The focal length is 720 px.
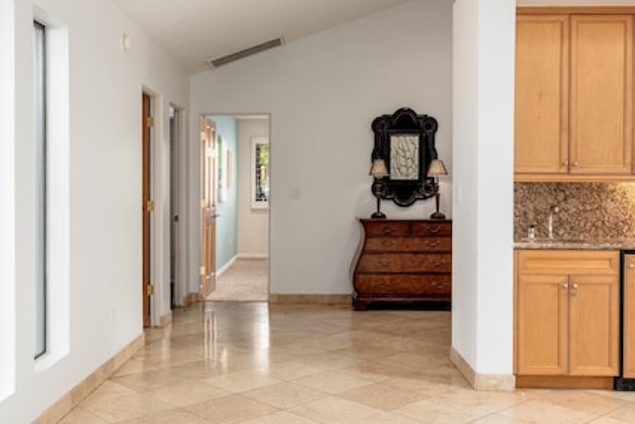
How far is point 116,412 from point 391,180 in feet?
14.3

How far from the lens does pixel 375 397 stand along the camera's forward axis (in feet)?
14.2

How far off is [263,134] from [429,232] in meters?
5.49

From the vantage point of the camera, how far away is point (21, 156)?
3304 mm

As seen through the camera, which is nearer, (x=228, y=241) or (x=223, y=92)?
(x=223, y=92)

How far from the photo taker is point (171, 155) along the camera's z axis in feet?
24.2

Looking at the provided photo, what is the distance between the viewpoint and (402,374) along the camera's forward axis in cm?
489

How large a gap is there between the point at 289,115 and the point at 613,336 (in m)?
4.20

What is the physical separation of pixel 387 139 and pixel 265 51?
159 cm

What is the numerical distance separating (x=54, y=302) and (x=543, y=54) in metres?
3.30

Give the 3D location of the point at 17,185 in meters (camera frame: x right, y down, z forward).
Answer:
(-1.38, -0.12, 3.27)

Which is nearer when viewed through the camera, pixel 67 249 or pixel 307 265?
pixel 67 249

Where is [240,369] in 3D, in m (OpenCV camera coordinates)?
(-0.53, 1.07, 4.95)

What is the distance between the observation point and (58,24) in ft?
12.5

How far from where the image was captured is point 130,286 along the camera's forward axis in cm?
518

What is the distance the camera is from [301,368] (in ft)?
16.5

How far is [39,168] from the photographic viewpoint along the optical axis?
3855mm

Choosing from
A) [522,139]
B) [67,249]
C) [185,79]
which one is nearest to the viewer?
[67,249]

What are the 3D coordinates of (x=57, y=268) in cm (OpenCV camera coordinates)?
(-143, 31, 392)

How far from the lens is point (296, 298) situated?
7.73 meters

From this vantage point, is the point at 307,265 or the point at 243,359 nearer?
the point at 243,359

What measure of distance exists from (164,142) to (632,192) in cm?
378

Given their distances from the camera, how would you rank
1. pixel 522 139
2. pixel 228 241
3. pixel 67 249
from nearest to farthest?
pixel 67 249
pixel 522 139
pixel 228 241
